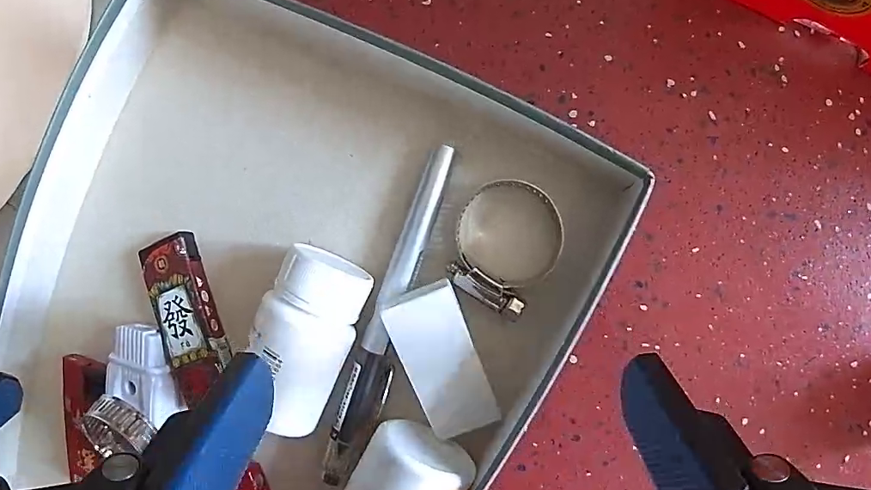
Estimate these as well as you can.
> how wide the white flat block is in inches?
0.9 in
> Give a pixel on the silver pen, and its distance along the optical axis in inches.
(x=416, y=223), 6.9 in
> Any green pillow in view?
no
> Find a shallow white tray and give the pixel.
(x=356, y=34)
